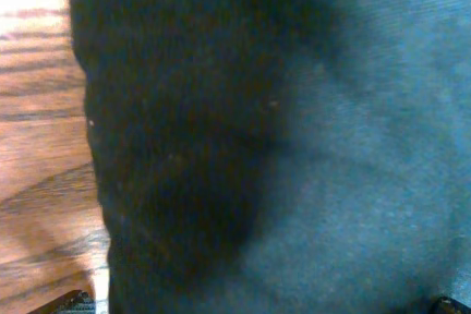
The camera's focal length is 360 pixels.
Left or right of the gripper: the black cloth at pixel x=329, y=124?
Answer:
right
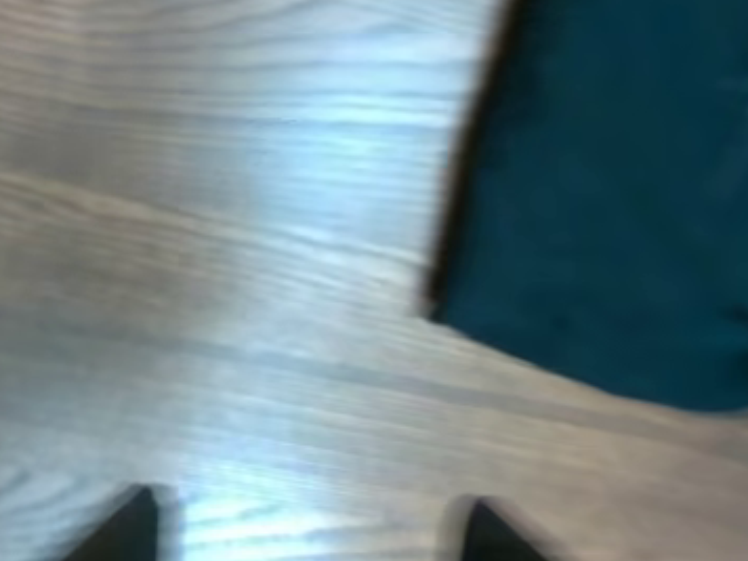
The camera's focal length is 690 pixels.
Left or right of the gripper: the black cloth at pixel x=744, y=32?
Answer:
right
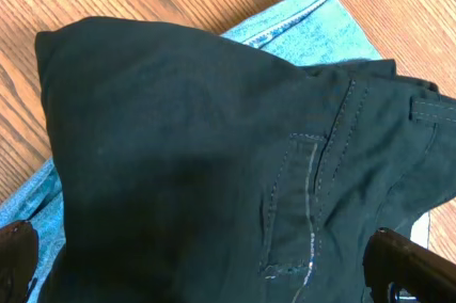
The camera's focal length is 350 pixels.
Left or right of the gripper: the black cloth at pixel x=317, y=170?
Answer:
right
